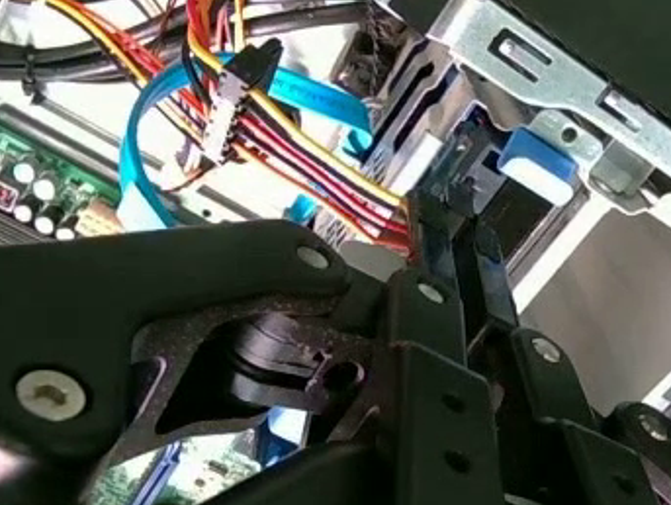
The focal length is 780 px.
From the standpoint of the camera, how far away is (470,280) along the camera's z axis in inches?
5.59

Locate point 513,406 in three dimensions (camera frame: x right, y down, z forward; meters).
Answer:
(0.027, 0.023, 0.112)

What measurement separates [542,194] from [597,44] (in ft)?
0.122

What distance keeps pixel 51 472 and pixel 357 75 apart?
0.229 m

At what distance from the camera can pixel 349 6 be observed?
23.8 centimetres

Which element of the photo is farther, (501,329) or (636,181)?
(636,181)

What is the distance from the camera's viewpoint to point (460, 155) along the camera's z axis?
176 mm

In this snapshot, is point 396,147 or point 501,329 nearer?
point 501,329

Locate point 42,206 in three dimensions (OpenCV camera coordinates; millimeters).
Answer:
(-121, -19, 331)

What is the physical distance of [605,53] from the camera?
14.2 centimetres

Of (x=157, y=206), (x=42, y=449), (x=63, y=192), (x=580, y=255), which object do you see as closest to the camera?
(x=42, y=449)

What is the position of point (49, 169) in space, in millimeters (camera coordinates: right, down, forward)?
(-115, -33, 325)

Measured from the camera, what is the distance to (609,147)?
172 millimetres

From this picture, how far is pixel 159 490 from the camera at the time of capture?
401 millimetres

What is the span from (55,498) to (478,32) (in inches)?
4.39

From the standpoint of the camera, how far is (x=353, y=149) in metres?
0.240

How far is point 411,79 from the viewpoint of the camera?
0.239m

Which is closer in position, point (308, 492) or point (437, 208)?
point (308, 492)

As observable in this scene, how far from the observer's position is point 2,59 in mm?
260

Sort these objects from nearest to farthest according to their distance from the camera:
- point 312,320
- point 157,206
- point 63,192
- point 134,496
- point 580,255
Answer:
point 312,320, point 157,206, point 580,255, point 63,192, point 134,496

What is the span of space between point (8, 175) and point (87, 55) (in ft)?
0.275

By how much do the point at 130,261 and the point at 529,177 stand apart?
99mm
